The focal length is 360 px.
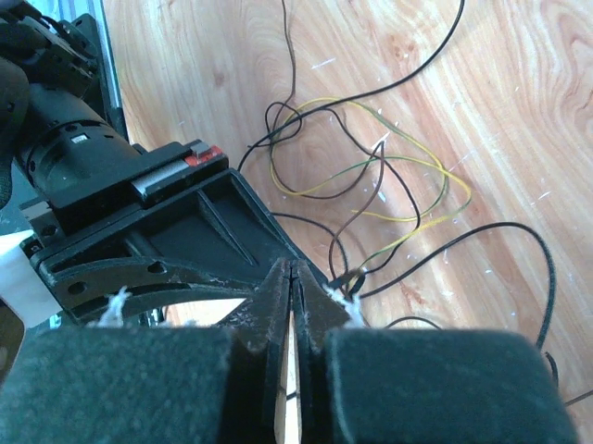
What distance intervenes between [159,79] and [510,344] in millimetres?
416

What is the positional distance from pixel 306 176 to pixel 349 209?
0.047 meters

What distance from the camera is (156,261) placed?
6.23 inches

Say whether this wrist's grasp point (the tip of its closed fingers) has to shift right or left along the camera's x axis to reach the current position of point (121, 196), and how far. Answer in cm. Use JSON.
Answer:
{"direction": "left", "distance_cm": 7.1}

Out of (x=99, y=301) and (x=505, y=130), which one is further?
(x=505, y=130)

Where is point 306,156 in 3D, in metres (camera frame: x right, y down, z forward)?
(0.010, -0.053, 0.302)

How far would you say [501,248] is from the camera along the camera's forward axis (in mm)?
238

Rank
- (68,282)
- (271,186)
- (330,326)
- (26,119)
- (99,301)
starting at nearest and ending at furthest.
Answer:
1. (330,326)
2. (68,282)
3. (99,301)
4. (26,119)
5. (271,186)

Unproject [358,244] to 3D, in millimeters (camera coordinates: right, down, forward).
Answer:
(48, 19, 272)

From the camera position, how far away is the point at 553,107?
0.803ft

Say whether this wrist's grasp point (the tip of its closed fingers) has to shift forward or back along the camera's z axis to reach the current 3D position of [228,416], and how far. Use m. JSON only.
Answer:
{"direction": "back", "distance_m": 0.114}

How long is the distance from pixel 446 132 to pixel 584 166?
8.9cm

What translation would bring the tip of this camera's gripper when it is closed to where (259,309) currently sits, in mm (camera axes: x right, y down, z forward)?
(-2, 3, -58)

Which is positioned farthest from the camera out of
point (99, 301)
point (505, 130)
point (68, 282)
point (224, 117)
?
point (224, 117)

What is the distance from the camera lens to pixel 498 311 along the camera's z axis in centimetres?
23.2

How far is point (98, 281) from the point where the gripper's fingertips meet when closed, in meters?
0.078

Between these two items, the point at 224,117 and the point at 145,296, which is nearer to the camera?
the point at 145,296

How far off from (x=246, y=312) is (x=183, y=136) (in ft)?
0.980

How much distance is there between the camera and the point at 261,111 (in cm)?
32.7

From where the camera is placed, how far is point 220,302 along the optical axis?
0.303 metres

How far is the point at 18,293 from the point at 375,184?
230mm

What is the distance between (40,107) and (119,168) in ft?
0.272

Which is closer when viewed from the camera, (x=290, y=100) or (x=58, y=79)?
(x=58, y=79)

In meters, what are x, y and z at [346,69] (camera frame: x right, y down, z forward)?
(0.044, -0.128, 0.306)

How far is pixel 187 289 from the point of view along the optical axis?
0.585 feet

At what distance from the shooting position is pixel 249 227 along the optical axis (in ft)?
0.599

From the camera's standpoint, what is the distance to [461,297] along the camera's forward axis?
9.47 inches
